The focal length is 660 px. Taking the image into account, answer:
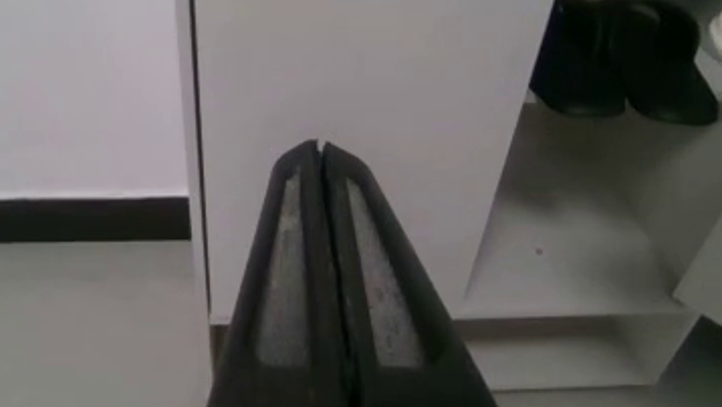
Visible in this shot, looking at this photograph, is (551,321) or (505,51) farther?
(551,321)

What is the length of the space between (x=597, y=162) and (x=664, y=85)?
0.892ft

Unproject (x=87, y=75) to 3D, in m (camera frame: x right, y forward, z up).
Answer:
(-0.306, 0.701, 0.144)

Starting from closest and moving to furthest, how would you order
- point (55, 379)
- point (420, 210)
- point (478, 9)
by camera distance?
point (478, 9), point (420, 210), point (55, 379)

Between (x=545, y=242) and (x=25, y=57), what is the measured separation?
60.5cm

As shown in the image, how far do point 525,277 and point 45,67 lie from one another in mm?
565

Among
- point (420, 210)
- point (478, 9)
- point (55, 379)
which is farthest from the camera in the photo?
point (55, 379)

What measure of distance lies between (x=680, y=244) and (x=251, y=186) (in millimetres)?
465

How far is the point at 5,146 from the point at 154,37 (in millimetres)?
236

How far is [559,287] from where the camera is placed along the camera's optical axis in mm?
711

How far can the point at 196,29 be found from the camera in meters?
0.40

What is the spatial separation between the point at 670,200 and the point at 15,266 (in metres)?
0.77

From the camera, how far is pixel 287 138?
47.5 centimetres

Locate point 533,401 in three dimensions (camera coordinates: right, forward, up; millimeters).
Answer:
(187, 767, -221)

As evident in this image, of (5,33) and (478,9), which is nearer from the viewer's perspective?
(478,9)

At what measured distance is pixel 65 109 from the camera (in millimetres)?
722

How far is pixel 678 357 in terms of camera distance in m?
0.84

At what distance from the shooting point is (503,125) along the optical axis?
1.679 ft

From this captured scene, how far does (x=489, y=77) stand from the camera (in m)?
0.48

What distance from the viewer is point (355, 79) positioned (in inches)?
17.99

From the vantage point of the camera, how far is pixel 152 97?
0.73 m

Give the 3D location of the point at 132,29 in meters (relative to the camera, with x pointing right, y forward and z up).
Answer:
(-0.246, 0.678, 0.188)

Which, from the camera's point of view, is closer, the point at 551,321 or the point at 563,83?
the point at 563,83
